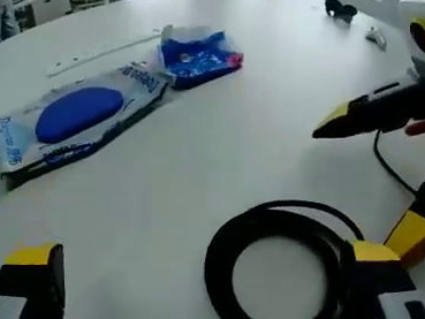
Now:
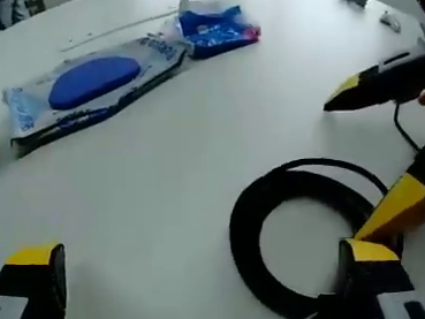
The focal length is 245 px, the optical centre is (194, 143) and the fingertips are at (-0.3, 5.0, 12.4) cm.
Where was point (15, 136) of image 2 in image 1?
[4, 170]
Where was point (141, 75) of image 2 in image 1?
[123, 108]
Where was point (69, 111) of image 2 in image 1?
[56, 145]
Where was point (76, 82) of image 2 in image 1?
[62, 114]
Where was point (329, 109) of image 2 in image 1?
[317, 137]
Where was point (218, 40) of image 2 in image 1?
[200, 70]
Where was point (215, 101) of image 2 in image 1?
[197, 136]
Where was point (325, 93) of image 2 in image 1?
[313, 121]
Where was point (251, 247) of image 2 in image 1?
[225, 284]
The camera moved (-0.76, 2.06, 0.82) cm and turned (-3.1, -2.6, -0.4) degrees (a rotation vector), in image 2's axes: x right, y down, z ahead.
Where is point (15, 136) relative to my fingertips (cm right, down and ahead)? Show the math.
Match in image 1: (4, 170)
Lens distortion: too large to triangulate
Estimated depth ≈ 17.6 cm
Right of the camera ≈ -16.1 cm
Down from the camera ≈ -0.6 cm
From the fingertips = (right, down, depth) - fingertips = (-16.1, -0.6, 17.6) - (-0.3, 5.0, 12.4) = (-15.8, -5.6, 5.2) cm
Between the fingers? no
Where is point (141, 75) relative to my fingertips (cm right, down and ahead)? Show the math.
Match in image 1: (123, 108)
Lens distortion: too large to triangulate
Estimated depth ≈ 25.3 cm
Right of the camera ≈ -5.8 cm
Down from the camera ≈ -7.4 cm
From the fingertips = (right, down, depth) - fingertips = (-5.8, -7.4, 25.3) - (-0.3, 5.0, 12.4) = (-5.5, -12.4, 12.9) cm
Between the fingers? no
